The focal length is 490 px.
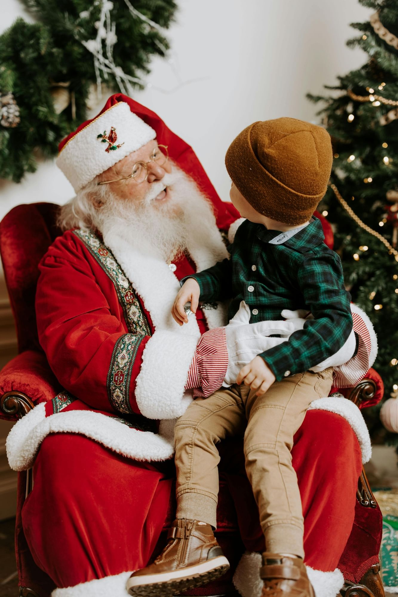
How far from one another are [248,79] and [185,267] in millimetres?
1630

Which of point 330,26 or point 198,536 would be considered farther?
point 330,26

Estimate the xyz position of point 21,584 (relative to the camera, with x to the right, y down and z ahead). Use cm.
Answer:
(-52, 84, 143)

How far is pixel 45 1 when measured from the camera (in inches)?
84.8

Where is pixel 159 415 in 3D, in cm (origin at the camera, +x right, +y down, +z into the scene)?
(-12, 35, 145)

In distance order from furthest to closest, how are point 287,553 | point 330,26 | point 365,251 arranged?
point 330,26
point 365,251
point 287,553

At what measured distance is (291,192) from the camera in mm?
1289

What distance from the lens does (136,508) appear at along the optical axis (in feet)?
4.27

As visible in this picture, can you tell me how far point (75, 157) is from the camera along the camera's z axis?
1.93 meters

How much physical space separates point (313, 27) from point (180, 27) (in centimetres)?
88

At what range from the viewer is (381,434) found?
2703 millimetres

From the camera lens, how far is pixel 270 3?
2.92m

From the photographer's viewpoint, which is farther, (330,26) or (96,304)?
(330,26)

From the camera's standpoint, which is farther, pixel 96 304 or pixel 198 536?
pixel 96 304

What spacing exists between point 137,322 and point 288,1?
236 cm

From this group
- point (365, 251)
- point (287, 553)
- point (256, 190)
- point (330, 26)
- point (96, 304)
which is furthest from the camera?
point (330, 26)

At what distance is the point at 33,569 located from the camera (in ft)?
4.71

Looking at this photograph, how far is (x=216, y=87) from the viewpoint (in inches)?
114

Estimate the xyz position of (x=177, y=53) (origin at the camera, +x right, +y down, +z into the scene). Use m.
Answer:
(-0.12, -1.39, 2.75)

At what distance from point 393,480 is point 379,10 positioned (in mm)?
2422

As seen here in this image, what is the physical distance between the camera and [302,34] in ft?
9.83

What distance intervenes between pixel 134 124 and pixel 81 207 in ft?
1.31

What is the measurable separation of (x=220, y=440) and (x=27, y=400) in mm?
629
